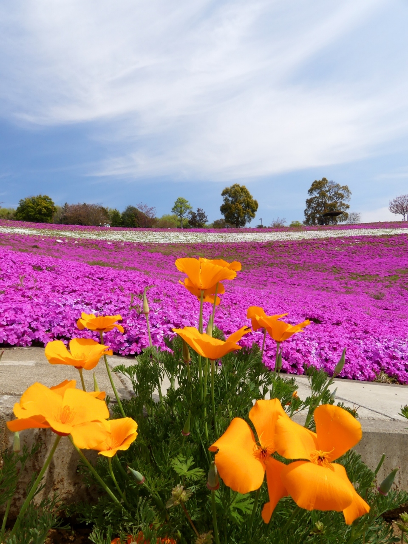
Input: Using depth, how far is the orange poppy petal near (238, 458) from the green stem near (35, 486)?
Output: About 13.3 cm, straight-line.
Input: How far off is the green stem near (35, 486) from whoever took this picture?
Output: Its depth is about 26.1 cm.
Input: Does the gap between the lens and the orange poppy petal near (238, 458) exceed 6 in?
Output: yes
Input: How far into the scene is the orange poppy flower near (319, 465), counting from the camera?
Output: Approximately 26.4 cm.
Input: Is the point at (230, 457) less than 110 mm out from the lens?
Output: no
